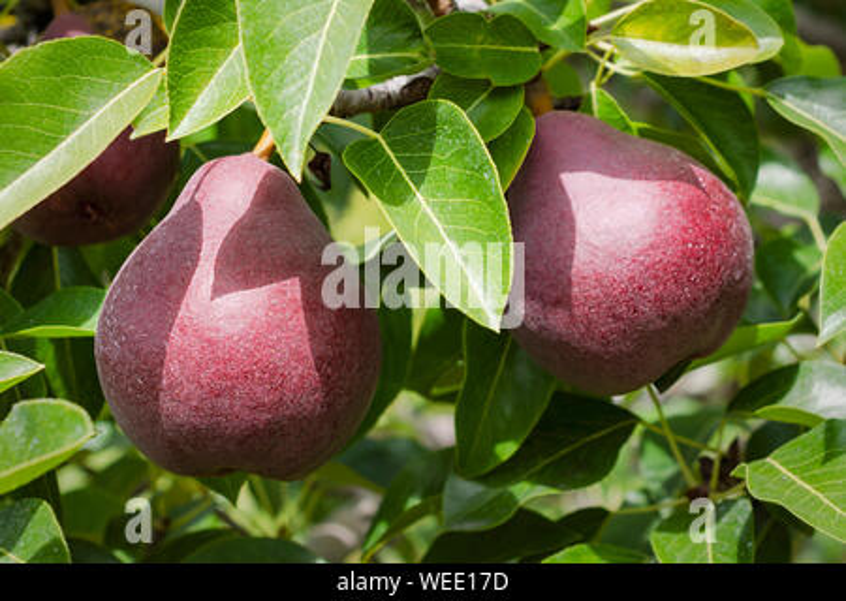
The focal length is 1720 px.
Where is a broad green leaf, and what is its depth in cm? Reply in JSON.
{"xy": [442, 203], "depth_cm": 47.3}
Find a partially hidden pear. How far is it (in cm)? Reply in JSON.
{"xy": [234, 335], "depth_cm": 46.8}
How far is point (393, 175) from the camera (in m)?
0.48
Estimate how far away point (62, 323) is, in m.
0.53
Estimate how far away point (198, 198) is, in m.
0.50
